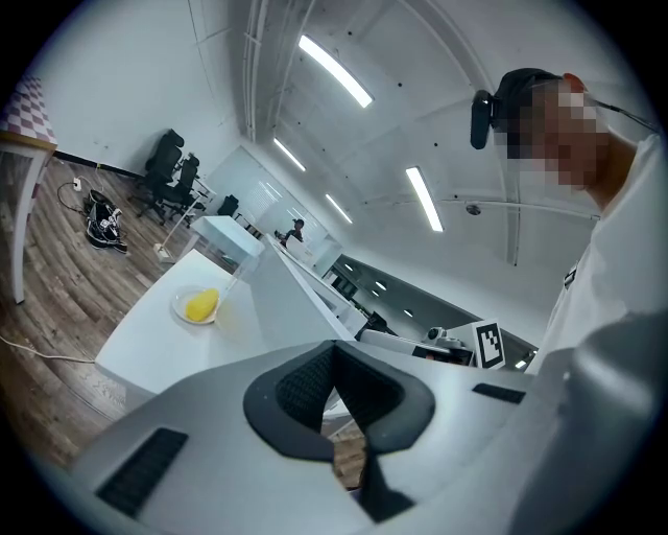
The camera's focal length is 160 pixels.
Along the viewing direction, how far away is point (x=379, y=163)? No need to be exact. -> Approximately 3.3 metres.
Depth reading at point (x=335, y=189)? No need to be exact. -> Approximately 5.4 metres.
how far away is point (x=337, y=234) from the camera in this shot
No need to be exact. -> The camera is 6.1 metres from point (x=337, y=234).
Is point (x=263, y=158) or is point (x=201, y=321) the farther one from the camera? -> It's point (x=263, y=158).
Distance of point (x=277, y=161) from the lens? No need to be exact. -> Its depth is about 4.6 metres.
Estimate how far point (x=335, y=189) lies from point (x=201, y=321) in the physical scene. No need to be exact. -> approx 5.8 metres
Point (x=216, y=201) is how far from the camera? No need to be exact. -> Around 4.1 metres.
